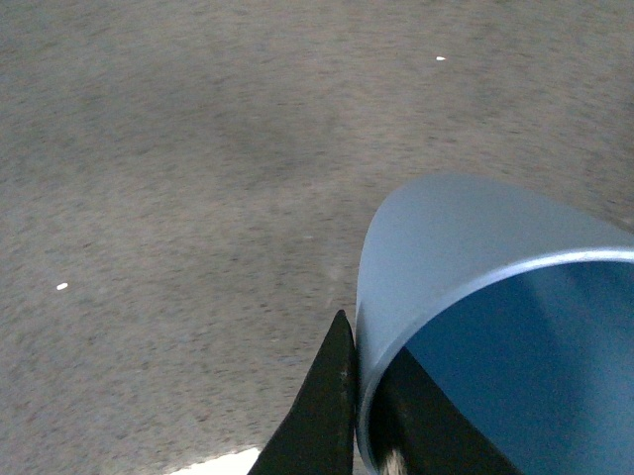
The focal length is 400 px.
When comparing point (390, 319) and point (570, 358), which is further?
point (570, 358)

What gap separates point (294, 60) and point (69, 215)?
202 millimetres

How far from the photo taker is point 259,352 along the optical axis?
0.959 feet

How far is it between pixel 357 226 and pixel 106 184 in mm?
188

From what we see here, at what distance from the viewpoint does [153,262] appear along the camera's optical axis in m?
0.291

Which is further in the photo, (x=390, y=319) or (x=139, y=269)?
(x=139, y=269)

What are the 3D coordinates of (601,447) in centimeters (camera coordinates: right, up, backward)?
(7.8, -5.6, -10.8)

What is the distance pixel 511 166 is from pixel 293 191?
0.544 ft

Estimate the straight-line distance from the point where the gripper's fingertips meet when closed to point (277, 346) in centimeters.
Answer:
20.3

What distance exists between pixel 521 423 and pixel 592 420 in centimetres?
1.9

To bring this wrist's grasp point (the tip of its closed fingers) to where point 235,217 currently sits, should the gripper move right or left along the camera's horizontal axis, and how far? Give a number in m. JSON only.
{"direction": "left", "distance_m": 0.069}

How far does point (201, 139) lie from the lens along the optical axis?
29.2 centimetres

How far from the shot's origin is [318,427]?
0.063 metres

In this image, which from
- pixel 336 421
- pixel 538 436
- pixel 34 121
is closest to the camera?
pixel 336 421

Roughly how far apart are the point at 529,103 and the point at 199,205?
0.260 metres

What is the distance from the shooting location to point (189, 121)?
292 millimetres

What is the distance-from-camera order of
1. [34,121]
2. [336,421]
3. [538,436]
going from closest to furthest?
[336,421] < [538,436] < [34,121]

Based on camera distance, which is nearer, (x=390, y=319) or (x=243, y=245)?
(x=390, y=319)

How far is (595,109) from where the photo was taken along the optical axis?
29.8 cm

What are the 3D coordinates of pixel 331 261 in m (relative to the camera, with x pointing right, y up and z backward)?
(0.011, -0.014, -0.294)

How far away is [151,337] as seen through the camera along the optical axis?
11.44 inches

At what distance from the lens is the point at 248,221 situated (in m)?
0.293

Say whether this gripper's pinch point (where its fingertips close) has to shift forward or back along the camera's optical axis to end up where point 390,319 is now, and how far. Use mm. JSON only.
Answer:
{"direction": "back", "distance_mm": 25}

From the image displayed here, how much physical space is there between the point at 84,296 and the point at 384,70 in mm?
279

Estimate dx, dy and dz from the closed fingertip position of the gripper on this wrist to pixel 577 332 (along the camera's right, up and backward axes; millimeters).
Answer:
(76, -7, -26)

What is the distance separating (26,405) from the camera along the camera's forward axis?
28.8 cm

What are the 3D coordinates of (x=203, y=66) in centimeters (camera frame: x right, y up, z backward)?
(-8.4, 13.1, -29.2)
